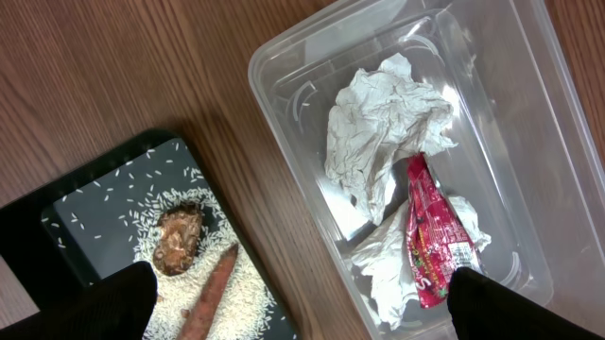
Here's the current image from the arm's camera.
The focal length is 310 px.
Q1. what's the side-to-side gap from the fingers to the red wrapper
Measure in mm. Return JSON. Use signs: + is right.
A1. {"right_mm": 121}

Q2. At what distance from the camera does the red wrapper appear (mm)? Return JSON.
A2. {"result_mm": 271}

